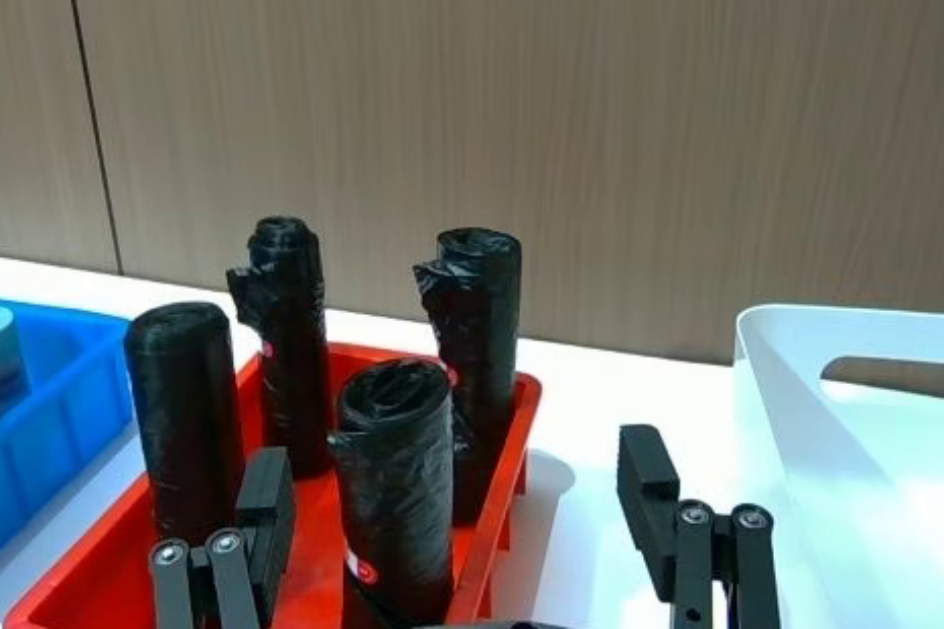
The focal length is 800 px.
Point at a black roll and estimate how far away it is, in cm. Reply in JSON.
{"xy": [392, 445], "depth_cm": 28.0}
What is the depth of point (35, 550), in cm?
44.3
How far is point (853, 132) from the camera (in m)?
0.53
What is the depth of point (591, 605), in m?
0.41
